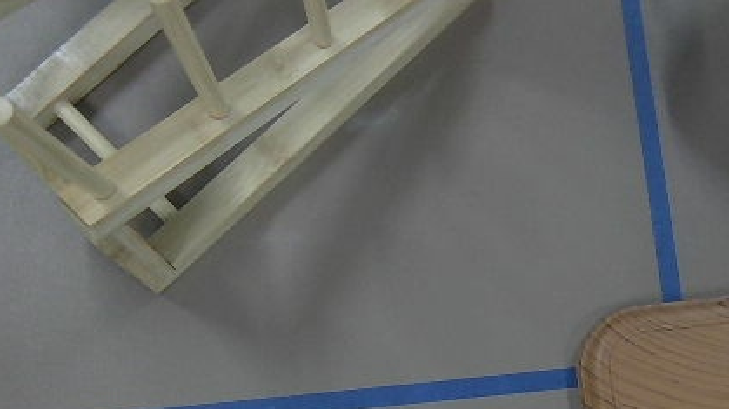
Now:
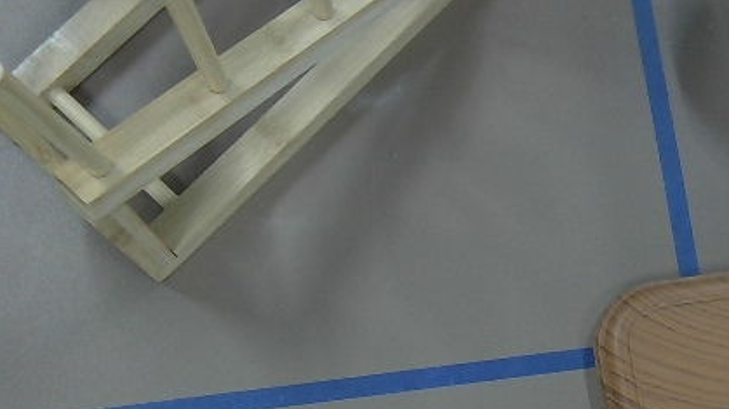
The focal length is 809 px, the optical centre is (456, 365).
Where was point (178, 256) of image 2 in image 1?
[176, 269]
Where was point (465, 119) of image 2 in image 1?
[459, 141]
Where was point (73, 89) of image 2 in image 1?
[78, 102]
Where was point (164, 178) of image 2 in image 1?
[165, 195]
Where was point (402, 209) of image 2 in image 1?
[395, 228]
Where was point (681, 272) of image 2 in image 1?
[663, 297]
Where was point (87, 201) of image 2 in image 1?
[90, 222]
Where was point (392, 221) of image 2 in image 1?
[385, 240]
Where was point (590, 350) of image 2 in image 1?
[574, 371]
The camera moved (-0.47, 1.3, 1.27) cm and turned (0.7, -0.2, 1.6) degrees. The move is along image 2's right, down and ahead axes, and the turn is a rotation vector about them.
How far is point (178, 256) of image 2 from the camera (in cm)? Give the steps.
In image 1: (176, 269)
Lens distortion: small
Without the rotation = (176, 269) rotated by (-0.7, 0.2, -1.6) degrees = (177, 287)
Parallax in y = 287 - 256 = 31 px
Pixels from centre = 287 - 365 = -78 px
Depth = (focal length × move down - pixels from centre × move ahead) / parallax = (809 × 1.3 - (-78) × 1.27) / 31 = (1051.7 - (-99.06)) / 31 = 1150.76 / 31 = 37.1 cm
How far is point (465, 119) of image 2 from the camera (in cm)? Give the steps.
In image 1: (459, 141)
Lens distortion: small
Without the rotation = (459, 141) rotated by (-0.7, 0.2, -1.6) degrees = (456, 152)
Parallax in y = 152 - 119 = 33 px
Pixels from centre = 152 - 365 = -213 px
Depth = (focal length × move down - pixels from centre × move ahead) / parallax = (809 × 1.3 - (-213) × 1.27) / 33 = (1051.7 - (-270.51)) / 33 = 1322.21 / 33 = 40.1 cm
